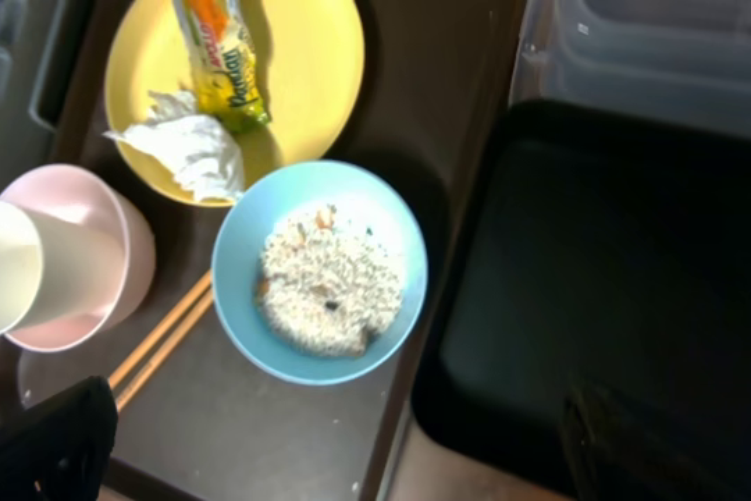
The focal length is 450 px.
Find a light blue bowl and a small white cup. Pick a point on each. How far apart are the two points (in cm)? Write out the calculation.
Light blue bowl: pixel (312, 181), depth ≈ 26.7 cm
Small white cup: pixel (15, 297), depth ≈ 28.1 cm
Offset in the image plane ≈ 19.9 cm
Depth offset = 28.1 - 26.7 = 1.4 cm
Straight-line distance = √(offset in the image plane² + depth offset²) = √(19.9² + 1.4²) = 19.9 cm
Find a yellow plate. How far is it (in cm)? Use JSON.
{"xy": [306, 32], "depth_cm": 30.1}
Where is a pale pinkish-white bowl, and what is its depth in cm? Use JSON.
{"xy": [59, 189], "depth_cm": 30.8}
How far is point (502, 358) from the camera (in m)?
0.260
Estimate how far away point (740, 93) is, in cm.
18.8
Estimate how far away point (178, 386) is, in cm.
30.8
